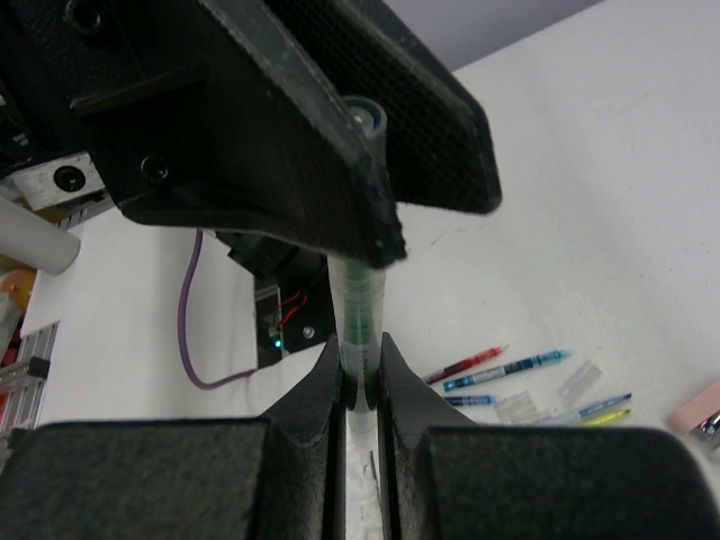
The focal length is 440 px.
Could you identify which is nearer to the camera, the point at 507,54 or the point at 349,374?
the point at 349,374

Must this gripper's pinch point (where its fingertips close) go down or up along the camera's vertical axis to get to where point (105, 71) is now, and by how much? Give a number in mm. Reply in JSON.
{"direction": "up", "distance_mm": 58}

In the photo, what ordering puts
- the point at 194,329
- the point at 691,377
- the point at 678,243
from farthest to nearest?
the point at 194,329 > the point at 678,243 > the point at 691,377

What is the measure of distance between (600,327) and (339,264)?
38.0 cm

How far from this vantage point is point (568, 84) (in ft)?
1.746

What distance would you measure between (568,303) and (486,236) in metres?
0.114

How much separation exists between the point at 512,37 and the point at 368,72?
2.250 ft

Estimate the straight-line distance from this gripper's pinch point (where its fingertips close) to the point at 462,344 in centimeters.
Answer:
31.3

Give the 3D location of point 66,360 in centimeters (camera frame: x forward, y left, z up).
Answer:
(67.2, 46.4, -12.9)

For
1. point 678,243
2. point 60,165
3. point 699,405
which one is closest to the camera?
point 60,165

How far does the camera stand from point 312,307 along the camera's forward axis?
0.524 metres

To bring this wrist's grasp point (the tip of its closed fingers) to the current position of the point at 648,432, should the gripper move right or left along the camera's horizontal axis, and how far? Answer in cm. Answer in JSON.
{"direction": "right", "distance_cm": 2.3}

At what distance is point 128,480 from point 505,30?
28.67 inches

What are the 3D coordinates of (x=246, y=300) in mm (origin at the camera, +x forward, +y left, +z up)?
(580, 160, -31)

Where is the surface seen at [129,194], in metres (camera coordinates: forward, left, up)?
(0.093, 0.051, 0.018)

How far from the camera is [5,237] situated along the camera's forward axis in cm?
68.9

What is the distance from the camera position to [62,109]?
87 millimetres

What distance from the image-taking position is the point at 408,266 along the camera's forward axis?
1.675ft

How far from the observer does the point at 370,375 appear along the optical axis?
0.112 metres

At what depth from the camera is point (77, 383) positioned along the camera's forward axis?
640 mm

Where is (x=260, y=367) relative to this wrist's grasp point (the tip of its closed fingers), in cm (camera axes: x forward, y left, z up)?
(37.7, 12.8, -9.0)

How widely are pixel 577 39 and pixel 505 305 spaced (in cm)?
37.2

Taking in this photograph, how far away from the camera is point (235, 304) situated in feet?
1.922

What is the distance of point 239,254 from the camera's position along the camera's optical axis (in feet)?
1.424

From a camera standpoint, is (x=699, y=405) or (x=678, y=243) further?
(x=678, y=243)

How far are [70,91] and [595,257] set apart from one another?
0.443 m

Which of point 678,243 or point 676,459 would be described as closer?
point 676,459
